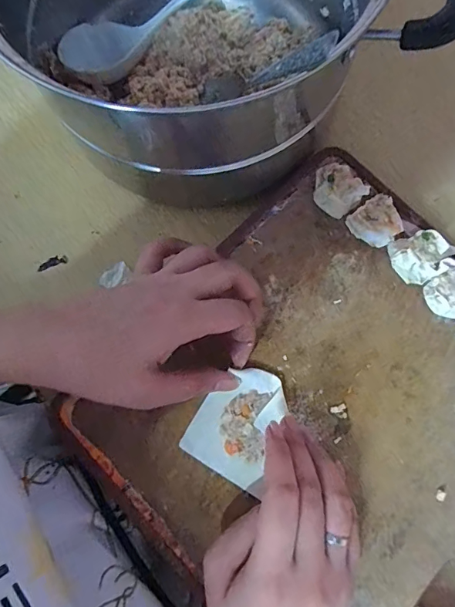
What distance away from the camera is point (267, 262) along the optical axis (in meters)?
0.33

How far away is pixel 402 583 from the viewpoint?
28.1 cm

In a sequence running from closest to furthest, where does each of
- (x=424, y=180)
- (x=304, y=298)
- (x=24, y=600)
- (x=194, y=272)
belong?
(x=24, y=600)
(x=194, y=272)
(x=304, y=298)
(x=424, y=180)

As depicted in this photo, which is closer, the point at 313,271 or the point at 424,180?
the point at 313,271

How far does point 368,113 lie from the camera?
1.182 feet

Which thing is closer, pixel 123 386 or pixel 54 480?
pixel 123 386

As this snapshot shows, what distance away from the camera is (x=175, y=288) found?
10.58 inches

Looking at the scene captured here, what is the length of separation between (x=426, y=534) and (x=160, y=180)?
0.32 meters

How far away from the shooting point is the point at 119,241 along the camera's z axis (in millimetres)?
356

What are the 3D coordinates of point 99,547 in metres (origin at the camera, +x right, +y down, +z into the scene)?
(-0.081, 0.154, 0.281)

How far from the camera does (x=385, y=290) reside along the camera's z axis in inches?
12.62

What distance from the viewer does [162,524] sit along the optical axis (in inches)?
11.60

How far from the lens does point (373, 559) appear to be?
11.22 inches

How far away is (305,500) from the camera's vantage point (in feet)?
0.79

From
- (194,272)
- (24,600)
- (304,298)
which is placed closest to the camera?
(24,600)

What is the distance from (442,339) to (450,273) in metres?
0.05

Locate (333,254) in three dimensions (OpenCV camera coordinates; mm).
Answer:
(80, -37, 326)

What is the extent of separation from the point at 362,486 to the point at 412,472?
36mm

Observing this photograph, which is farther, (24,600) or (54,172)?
(54,172)

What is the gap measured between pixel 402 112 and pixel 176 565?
390 millimetres

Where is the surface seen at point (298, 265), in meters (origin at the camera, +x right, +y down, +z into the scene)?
(0.053, -0.029, 0.326)

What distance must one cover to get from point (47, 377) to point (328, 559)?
18.5 centimetres

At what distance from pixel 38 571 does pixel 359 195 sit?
0.980 feet
